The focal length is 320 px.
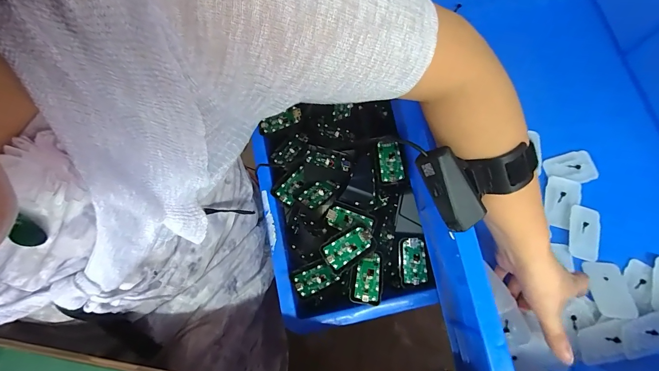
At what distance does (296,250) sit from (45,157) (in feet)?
1.058

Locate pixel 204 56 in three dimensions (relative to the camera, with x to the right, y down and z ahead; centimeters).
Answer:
(-6.1, -6.3, 15.6)

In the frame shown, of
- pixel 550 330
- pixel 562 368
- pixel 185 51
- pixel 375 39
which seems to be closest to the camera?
pixel 185 51

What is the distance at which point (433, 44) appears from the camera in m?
0.219

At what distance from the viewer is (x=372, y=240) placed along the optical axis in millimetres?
421

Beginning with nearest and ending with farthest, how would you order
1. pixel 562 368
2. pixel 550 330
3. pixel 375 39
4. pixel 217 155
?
pixel 375 39 → pixel 217 155 → pixel 550 330 → pixel 562 368

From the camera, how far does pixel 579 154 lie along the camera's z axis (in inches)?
17.68

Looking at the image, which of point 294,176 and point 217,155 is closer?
point 217,155

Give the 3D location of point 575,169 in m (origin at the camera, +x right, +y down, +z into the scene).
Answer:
(0.340, -0.022, 0.442)

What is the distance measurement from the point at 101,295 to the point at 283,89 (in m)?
0.219

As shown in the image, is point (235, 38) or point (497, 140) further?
point (497, 140)

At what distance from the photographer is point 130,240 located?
22.9 centimetres

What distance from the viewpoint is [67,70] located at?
0.136m

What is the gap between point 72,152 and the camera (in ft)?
0.510

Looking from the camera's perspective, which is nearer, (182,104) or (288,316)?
(182,104)

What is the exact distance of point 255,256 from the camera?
46.8 cm

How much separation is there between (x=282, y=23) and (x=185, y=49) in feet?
0.164

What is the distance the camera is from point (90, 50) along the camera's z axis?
5.45 inches

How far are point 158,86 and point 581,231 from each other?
49.8cm

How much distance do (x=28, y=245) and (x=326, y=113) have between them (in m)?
0.378

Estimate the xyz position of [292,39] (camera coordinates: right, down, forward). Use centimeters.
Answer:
(-2.0, -7.9, 17.3)

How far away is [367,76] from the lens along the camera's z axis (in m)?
0.210

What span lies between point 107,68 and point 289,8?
9.0 cm
